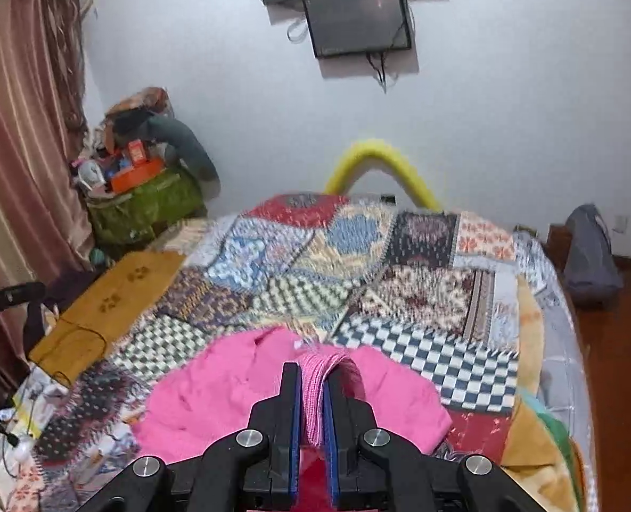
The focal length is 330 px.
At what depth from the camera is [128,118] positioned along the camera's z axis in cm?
142.3

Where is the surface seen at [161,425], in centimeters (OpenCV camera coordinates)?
(-19.3, 20.8, 34.0)

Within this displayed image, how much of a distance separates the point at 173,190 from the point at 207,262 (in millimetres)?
1050

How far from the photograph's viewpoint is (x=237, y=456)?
0.065 metres

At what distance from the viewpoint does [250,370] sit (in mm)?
397

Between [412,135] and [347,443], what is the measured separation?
142.7cm

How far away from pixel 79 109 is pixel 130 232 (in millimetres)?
985

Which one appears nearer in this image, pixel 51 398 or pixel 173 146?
pixel 51 398

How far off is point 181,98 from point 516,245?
67.21 inches

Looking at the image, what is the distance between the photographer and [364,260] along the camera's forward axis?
0.671 metres

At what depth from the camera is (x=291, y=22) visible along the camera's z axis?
3.883ft

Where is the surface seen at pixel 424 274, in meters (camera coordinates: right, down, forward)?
(0.202, 0.032, 0.591)

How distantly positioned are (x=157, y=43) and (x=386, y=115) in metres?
1.297

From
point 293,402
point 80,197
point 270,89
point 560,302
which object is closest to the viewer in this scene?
point 293,402

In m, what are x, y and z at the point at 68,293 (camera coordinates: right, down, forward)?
(-0.899, 0.110, 0.955)

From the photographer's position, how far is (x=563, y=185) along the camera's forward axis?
3.752 ft

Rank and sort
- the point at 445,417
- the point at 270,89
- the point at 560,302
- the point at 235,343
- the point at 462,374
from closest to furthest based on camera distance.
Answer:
the point at 445,417 < the point at 462,374 < the point at 235,343 < the point at 560,302 < the point at 270,89

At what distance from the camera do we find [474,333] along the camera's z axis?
0.404m

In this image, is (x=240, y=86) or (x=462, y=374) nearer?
(x=462, y=374)

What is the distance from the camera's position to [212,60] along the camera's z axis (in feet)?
4.544

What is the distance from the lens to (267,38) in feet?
4.127

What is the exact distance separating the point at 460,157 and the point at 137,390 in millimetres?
1399

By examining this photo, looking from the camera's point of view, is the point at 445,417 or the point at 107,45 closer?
the point at 445,417
